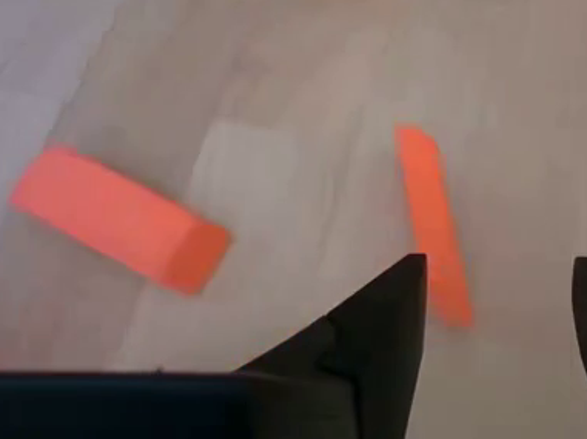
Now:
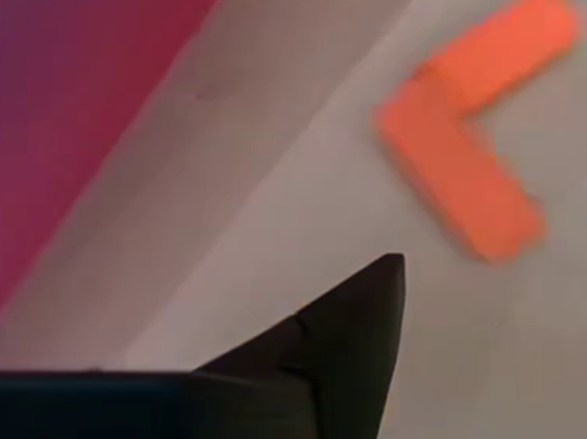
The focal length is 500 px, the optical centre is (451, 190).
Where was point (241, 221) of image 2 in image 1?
out of view
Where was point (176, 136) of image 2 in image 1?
out of view
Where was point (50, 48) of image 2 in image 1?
out of view
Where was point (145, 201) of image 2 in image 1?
out of view
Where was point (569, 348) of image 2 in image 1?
out of view
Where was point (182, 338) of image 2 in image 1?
out of view
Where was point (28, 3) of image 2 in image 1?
out of view
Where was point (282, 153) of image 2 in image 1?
out of view
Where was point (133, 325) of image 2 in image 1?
out of view
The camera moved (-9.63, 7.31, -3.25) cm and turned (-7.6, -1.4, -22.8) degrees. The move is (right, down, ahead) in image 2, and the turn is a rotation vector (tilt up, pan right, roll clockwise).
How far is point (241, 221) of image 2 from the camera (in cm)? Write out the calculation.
Match in image 1: out of view, so can't triangulate
Depth ~ 15.2 cm
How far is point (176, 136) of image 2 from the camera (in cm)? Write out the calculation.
Match in image 1: out of view, so can't triangulate
Depth ~ 15.3 cm
